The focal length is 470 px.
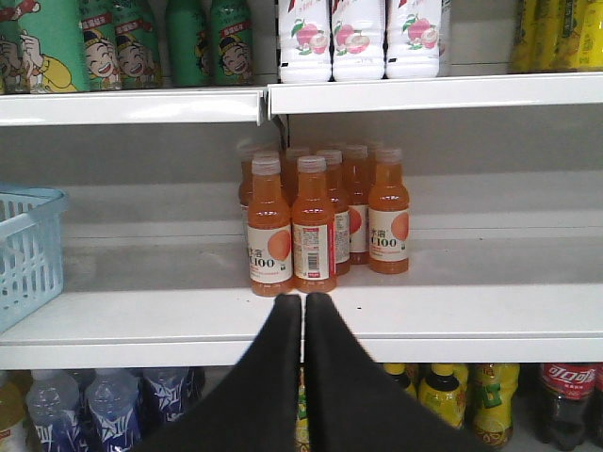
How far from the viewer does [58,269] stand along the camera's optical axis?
0.702m

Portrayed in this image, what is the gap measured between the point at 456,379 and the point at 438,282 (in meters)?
0.136

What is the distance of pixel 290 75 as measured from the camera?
558 mm

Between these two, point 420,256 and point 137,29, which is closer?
point 137,29

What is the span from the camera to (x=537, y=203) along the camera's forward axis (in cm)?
85.8

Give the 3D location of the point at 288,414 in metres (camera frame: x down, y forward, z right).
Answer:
(0.029, 0.067, -0.001)

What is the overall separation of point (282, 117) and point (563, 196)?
530mm

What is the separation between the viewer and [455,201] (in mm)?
863

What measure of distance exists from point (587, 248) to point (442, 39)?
440 millimetres

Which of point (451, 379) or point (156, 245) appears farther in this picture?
point (156, 245)

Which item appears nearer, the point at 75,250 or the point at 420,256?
the point at 420,256

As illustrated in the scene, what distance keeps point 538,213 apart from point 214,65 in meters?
0.632

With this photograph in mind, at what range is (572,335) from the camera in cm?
55.7

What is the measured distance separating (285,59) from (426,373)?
0.478m

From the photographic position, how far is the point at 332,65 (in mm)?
575

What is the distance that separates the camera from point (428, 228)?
879mm

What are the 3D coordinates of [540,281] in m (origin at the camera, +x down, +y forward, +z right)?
(0.100, 0.693, 0.355)

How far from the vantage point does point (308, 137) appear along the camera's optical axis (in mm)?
849

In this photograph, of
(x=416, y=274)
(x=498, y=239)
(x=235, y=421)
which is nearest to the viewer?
(x=235, y=421)

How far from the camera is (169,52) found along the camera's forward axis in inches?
30.05

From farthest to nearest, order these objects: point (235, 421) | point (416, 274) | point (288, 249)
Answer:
point (416, 274) > point (288, 249) > point (235, 421)

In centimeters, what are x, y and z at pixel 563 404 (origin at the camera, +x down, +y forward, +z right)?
(29.9, 73.3, 41.3)
